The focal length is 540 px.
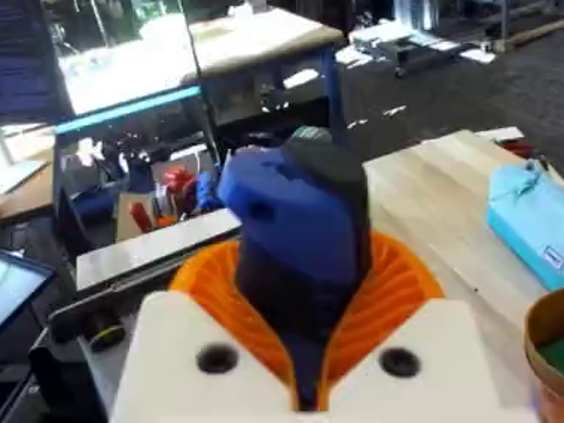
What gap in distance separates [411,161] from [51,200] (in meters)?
0.927

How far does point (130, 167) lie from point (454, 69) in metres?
2.051

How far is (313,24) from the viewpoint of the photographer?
2.386m

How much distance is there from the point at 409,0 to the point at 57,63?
10.125 feet

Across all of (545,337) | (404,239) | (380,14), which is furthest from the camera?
(380,14)

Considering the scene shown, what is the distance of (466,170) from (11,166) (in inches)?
51.33

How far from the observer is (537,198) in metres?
0.687

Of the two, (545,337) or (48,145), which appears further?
(48,145)

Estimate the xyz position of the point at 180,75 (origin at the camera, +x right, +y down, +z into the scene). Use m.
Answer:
(-0.398, -0.538, 2.148)

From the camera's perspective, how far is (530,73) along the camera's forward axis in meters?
3.088

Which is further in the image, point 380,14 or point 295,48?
point 380,14

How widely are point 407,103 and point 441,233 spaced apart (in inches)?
93.49

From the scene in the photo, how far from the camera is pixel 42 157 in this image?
5.369ft

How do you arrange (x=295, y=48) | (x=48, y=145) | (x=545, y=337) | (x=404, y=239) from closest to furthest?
(x=545, y=337) < (x=404, y=239) < (x=48, y=145) < (x=295, y=48)

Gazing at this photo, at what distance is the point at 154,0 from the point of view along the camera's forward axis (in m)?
2.746

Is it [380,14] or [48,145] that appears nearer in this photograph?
[48,145]

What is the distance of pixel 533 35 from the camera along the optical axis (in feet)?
11.492

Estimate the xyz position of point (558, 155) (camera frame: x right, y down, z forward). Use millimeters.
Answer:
(1170, -237, 2278)

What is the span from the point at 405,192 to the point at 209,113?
4.659ft

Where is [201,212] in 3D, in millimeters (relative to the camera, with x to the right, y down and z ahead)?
(-163, 1, 1109)

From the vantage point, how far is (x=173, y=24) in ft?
8.393

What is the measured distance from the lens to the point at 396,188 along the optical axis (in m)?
0.920

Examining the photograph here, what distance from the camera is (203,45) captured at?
7.817ft
